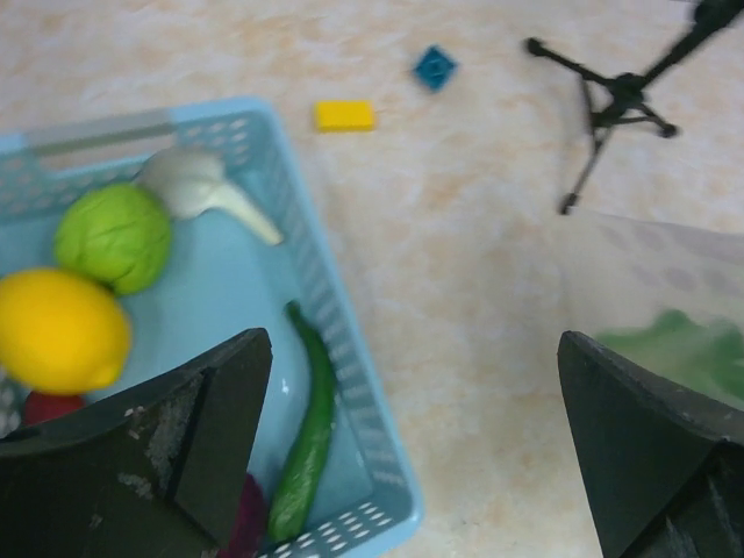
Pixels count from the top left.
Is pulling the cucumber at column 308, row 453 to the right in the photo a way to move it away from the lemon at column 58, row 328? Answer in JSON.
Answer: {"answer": "yes"}
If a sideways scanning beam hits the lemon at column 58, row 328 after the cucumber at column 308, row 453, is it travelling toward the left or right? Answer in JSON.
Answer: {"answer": "left"}
